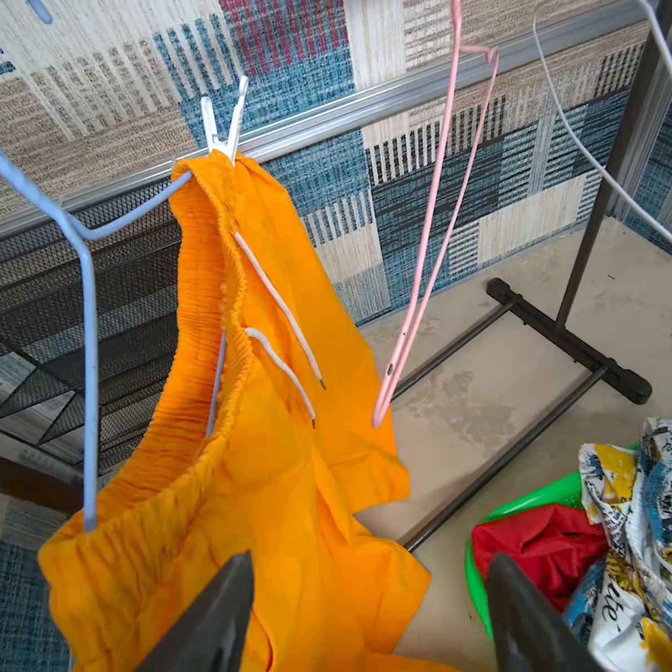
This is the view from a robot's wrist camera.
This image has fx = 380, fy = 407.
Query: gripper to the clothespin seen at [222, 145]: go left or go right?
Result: Confirmed: left.
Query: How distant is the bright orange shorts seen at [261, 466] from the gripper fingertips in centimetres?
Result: Looks like 14 cm.
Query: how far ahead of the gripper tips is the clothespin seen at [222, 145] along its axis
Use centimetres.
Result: 28 cm in the pointing direction.
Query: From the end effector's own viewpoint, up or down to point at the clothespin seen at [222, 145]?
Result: Go up.
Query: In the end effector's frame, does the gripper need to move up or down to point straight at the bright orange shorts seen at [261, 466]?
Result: The gripper should go down.
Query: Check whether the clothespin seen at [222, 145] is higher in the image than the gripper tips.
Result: Yes.
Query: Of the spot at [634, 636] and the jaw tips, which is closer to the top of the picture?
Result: The jaw tips are nearer the top of the picture than the spot at [634, 636].
